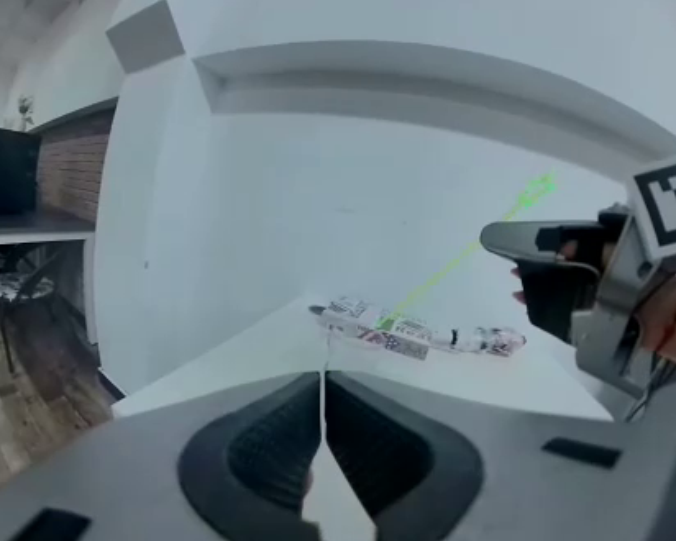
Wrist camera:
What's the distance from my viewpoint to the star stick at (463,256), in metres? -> 0.660 m
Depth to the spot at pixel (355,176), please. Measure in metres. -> 0.690 m
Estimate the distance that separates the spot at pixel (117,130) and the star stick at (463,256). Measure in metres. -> 1.329 m
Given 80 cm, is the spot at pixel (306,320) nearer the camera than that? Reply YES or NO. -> YES
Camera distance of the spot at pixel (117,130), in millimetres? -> 671 mm
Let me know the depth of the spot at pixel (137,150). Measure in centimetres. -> 64.8 cm
